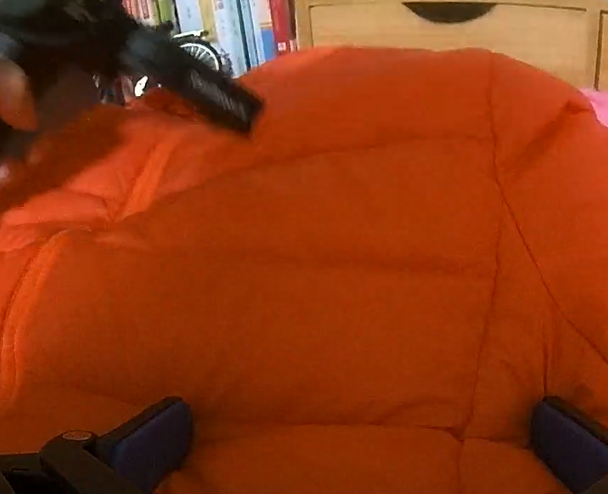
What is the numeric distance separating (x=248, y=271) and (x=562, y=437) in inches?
4.02

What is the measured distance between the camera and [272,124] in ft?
0.697

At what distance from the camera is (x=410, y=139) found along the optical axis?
185mm

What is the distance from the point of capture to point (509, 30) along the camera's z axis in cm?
36.7

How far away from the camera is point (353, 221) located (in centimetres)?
16.7

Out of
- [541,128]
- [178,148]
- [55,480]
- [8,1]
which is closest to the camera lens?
[55,480]

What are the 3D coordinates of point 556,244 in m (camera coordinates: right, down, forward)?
(0.078, -0.002, 0.152)

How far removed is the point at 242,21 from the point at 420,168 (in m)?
0.347

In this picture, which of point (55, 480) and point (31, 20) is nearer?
point (55, 480)

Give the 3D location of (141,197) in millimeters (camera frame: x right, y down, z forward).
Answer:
(-69, -21, 219)

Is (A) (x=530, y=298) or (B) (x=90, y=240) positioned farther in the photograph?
(B) (x=90, y=240)

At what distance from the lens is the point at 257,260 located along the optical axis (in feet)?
0.545

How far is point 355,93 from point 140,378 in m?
0.132

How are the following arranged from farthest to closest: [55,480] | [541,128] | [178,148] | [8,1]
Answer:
[178,148] > [541,128] > [8,1] > [55,480]

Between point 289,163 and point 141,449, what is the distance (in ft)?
0.390

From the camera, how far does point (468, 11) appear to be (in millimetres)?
369

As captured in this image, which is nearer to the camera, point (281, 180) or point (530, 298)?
point (530, 298)

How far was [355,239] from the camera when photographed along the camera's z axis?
16.4 centimetres

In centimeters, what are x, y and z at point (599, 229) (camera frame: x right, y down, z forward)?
(9.4, -0.7, 15.2)

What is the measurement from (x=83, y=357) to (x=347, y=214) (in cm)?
9.6

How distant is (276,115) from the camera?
0.703 ft

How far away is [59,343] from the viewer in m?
0.160

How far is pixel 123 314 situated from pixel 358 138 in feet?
0.342
